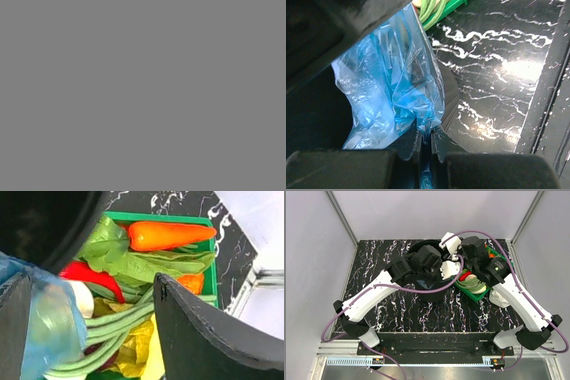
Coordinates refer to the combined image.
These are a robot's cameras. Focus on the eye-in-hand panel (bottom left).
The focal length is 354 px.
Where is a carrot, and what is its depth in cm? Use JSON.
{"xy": [166, 234], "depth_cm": 54.1}
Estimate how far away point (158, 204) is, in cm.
64.3
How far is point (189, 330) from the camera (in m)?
0.09
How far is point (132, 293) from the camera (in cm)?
53.8
